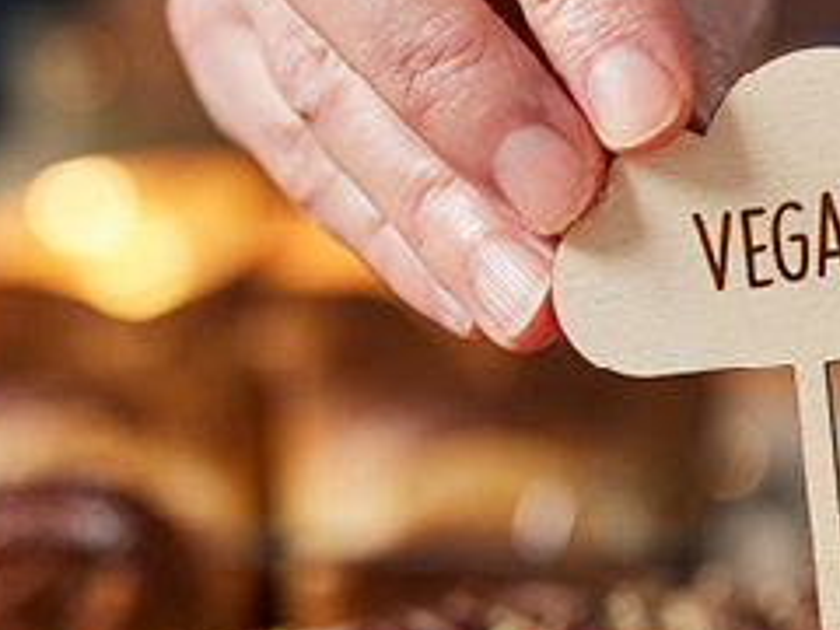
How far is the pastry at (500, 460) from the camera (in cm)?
104.8
